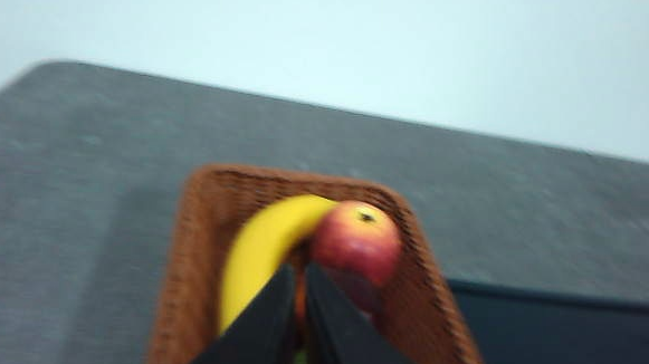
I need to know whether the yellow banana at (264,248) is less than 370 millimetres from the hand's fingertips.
Yep
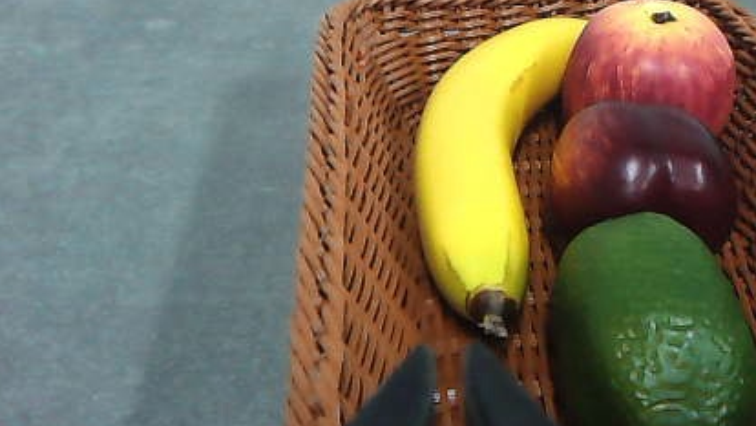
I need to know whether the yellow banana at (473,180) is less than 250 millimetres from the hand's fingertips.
Yep
